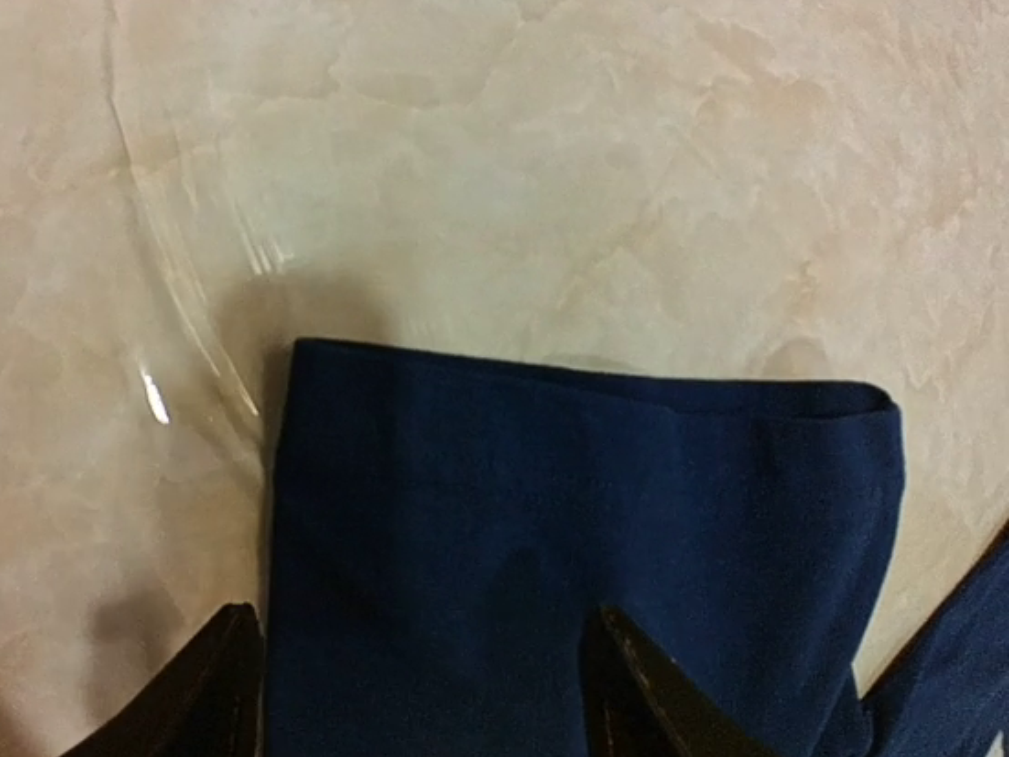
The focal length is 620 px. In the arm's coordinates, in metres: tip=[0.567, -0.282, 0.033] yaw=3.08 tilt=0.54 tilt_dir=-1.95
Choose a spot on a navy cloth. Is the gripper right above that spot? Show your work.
Navy cloth: pixel (466, 501)
Going straight down, the gripper lands at: (393, 579)
Offset right in the image ≈ 0.015 m
Offset up in the image ≈ 0.017 m
Image right, in the arm's axes = (cos(yaw), sin(yaw)) = (cos(3.08), sin(3.08)) = (-0.998, 0.062)
Image up, in the arm's axes = (-sin(yaw), cos(yaw)) = (-0.062, -0.998)
Move = offset right * image right + offset up * image up = 0.015 * (-0.998, 0.062) + 0.017 * (-0.062, -0.998) = (-0.016, -0.016) m
New position = tip + move = (0.567, -0.282) + (-0.016, -0.016) = (0.551, -0.298) m
Length of the move = sqrt((-0.016)^2 + (-0.016)^2) = 0.023 m
Lined up (within 0.02 m)? 0.023 >= 0.02, so no
